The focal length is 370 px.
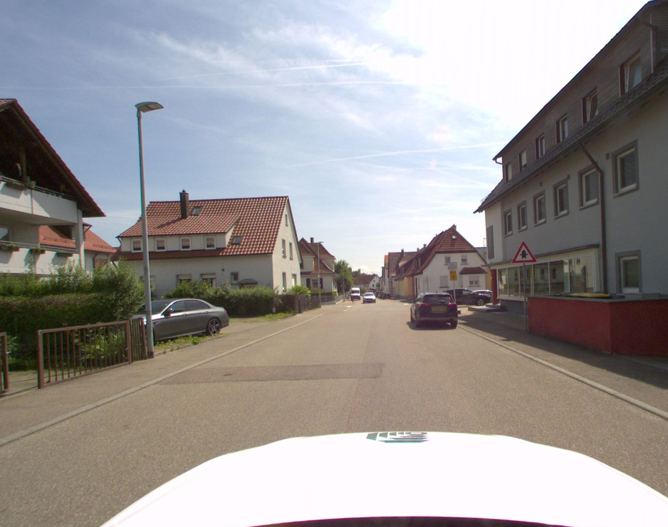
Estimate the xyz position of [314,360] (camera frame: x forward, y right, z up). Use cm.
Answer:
(867, -39, -223)

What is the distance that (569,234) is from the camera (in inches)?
541

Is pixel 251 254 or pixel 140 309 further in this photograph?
pixel 251 254

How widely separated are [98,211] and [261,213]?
11.4 m

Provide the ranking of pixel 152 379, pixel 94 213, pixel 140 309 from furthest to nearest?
pixel 94 213, pixel 140 309, pixel 152 379

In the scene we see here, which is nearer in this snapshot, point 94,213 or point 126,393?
point 126,393

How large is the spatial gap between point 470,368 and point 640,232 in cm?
774

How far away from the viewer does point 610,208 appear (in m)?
11.2

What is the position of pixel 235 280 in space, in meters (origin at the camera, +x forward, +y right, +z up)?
(28.49, -6.83, -1.32)

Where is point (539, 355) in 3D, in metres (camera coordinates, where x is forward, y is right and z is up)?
(7.70, 4.66, -2.04)

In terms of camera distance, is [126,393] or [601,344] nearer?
[126,393]

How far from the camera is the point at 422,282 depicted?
46.2 m

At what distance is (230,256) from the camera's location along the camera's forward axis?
28.0 meters

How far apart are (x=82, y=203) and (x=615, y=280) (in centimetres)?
2512

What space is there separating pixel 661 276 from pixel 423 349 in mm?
6986

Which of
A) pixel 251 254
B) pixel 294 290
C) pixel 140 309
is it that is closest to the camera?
pixel 140 309

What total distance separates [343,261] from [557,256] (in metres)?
65.3

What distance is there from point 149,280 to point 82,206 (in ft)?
49.5

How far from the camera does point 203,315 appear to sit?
14.4 meters

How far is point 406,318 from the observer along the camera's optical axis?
20866mm

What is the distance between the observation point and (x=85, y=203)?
22073 mm

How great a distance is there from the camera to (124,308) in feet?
35.5

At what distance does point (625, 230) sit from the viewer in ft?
34.6
